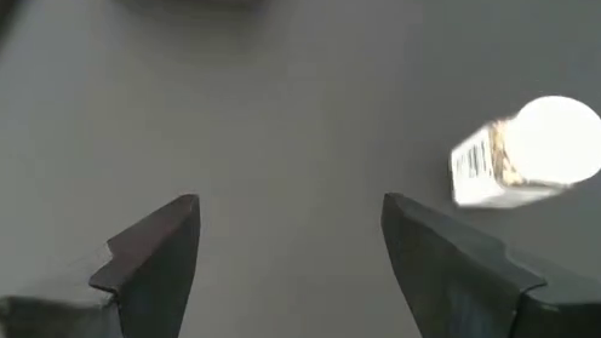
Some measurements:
Q: Which way is the white lid at x=556, y=136, left or right of the gripper jaws?
A: Right.
Q: Compute the depth of the white lid at x=556, y=136 in camera coordinates. No need to be exact. Spell it out.
A: Twenty-one centimetres.
